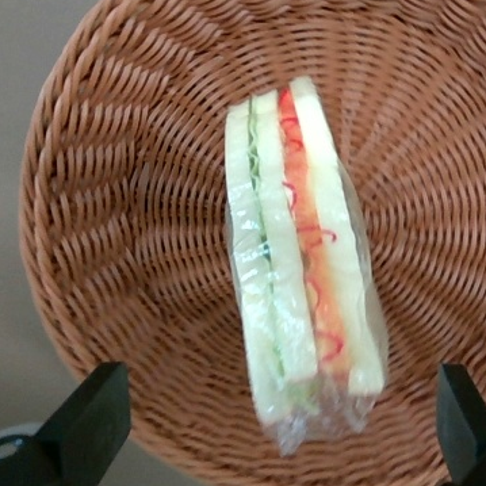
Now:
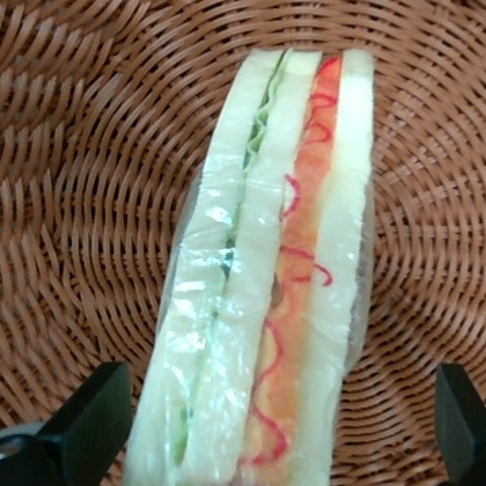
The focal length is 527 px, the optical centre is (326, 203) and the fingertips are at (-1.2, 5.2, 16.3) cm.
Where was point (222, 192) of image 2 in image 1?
[246, 210]
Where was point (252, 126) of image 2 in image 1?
[249, 160]
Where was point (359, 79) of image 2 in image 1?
[307, 98]
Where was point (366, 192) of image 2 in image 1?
[339, 173]
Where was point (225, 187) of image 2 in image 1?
[246, 206]
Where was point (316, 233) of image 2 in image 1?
[315, 211]
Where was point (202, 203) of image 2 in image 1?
[236, 223]
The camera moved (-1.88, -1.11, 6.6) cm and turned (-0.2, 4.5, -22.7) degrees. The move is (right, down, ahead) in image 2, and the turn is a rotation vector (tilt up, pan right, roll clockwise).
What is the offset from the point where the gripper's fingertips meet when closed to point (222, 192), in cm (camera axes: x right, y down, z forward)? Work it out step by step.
Match in image 1: (246, 210)
Lens distortion: small
With the camera's turn undone = (246, 210) rotated by (0.2, -4.5, 22.7) degrees = (208, 168)
Shift in y = 168 − 192 = -24 px
Pixels from centre = 168 − 203 = -35 px
Depth = (focal length × move down − pixels from centre × move ahead) / shift = (527 × (-1.11) − (-35) × 6.6) / (-24) = (-584.97 − (-231)) / (-24) = -353.97 / (-24) = 14.7 cm
Right of the camera = (x − centre x) × depth / focal length = (222 − 326) × 14.7 / 527 = -2.9 cm
Down from the camera = (y − centre y) × depth / focal length = (192 − 203) × 14.7 / 527 = -0.3 cm
From the fingertips = (right, down, depth) − fingertips = (-2.9, -0.3, 14.7) − (-1.2, 5.2, 16.3) = (-1.7, -5.5, -1.6) cm
Between the fingers? no
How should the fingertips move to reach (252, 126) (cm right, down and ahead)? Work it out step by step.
Match in image 1: (249, 160)
Lens distortion: small
With the camera's turn undone = (249, 160) rotated by (0.2, -4.5, 22.7) degrees = (231, 123)
Shift in x = 231 − 252 = -21 px
Pixels from centre = 231 − 326 = -95 px
Depth = (focal length × move right − pixels from centre × move ahead) / shift = (527 × (-1.88) − (-95) × 6.6) / (-21) = (-990.76 − (-627)) / (-21) = -363.76 / (-21) = 17.3 cm
Right of the camera = (x − centre x) × depth / focal length = (252 − 326) × 17.3 / 527 = -2.4 cm
Down from the camera = (y − centre y) × depth / focal length = (126 − 203) × 17.3 / 527 = -2.5 cm
From the fingertips = (right, down, depth) − fingertips = (-2.4, -2.5, 17.3) − (-1.2, 5.2, 16.3) = (-1.2, -7.7, 1.0) cm
Between the fingers? no
